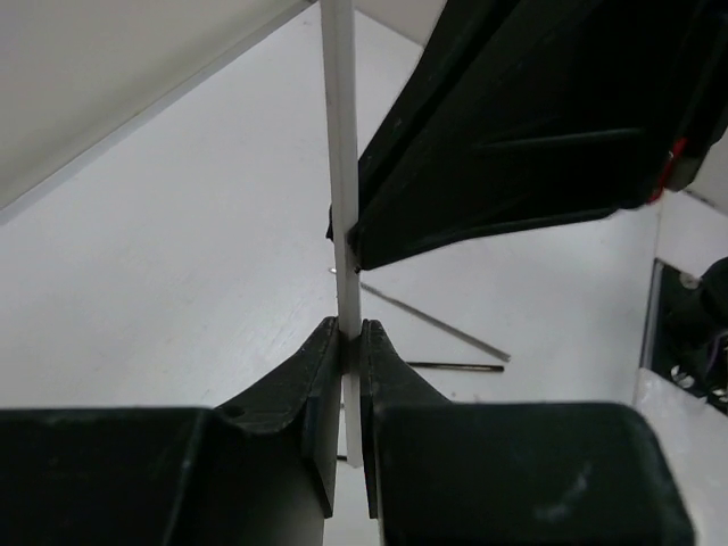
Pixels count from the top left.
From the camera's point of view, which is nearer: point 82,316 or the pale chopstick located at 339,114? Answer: The pale chopstick located at 339,114
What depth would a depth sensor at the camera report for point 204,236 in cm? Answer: Around 49.9 cm
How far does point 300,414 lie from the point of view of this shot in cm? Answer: Around 7.1 cm
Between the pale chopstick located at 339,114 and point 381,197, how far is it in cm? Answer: Around 2.1 cm
